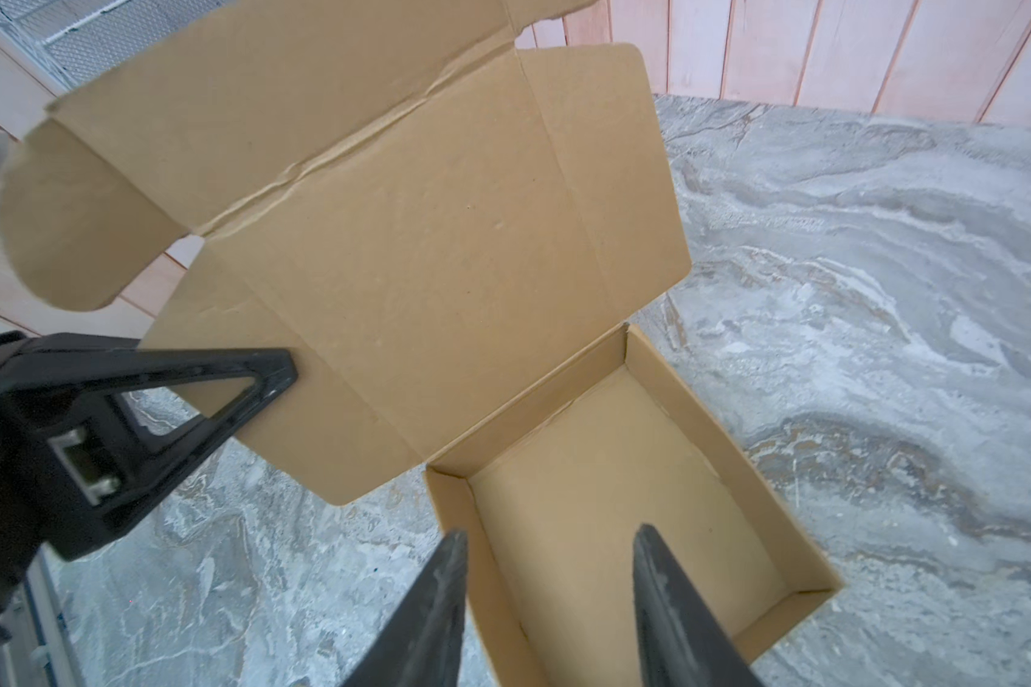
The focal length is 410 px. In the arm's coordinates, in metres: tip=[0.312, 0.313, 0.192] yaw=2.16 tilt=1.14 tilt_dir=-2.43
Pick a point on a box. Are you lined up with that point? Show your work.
Box: at (420, 185)
Spot straight below the gripper: (626, 608)
Gap right in the picture ≈ -0.047 m
Gap up in the picture ≈ 0.124 m
Picture right, in the arm's axes = (cos(yaw), sin(yaw)) = (cos(2.16), sin(2.16)) = (-0.556, 0.831)
Picture up, in the arm's axes = (-sin(yaw), cos(yaw)) = (-0.831, -0.556)
Move = gap right × picture right + gap up × picture up = -0.047 × (-0.556, 0.831) + 0.124 × (-0.831, -0.556) = (-0.077, -0.108) m
Target = tip + move = (0.312, 0.313) + (-0.077, -0.108) = (0.235, 0.205) m
Length of the move = √((-0.077)² + (-0.108)²) = 0.133 m
Lined up (within 0.02 m)? 0.133 ≥ 0.02, so no
